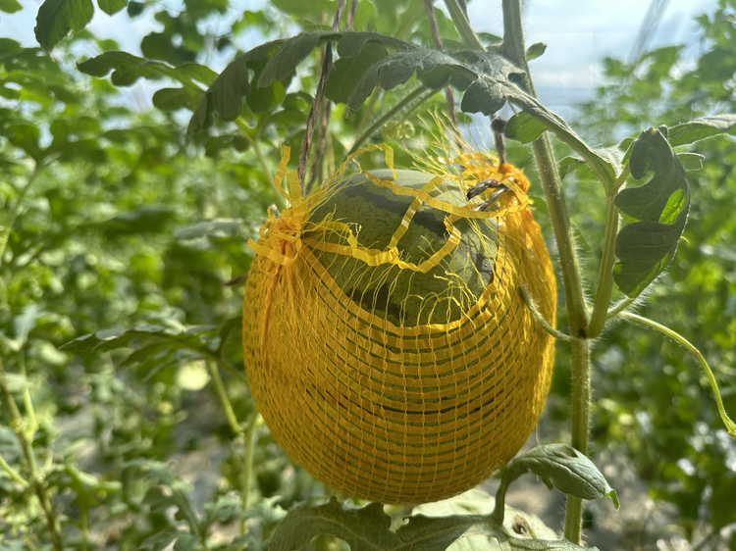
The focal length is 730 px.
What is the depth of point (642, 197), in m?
0.347
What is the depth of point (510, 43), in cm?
39.4
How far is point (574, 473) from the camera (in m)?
0.384
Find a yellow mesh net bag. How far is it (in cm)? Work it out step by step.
Pixel: (401, 327)
Endpoints: (381, 501), (416, 172)
Size in the image = sqrt((416 - 381)^2 + (501 - 172)^2) = 331 px
True size: about 17.8 cm
Distance from the camera = focal length * true size / size in the image = 730 * 17.8 / 331 = 39.3 cm
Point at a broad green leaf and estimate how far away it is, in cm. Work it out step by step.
Pixel: (385, 538)
Endpoints: (279, 526), (582, 547)
Size in the image = sqrt((582 - 279)^2 + (547 - 526)^2) = 304 px
True size: about 17.4 cm
Distance from the camera = focal length * true size / size in the image = 730 * 17.4 / 304 = 41.8 cm
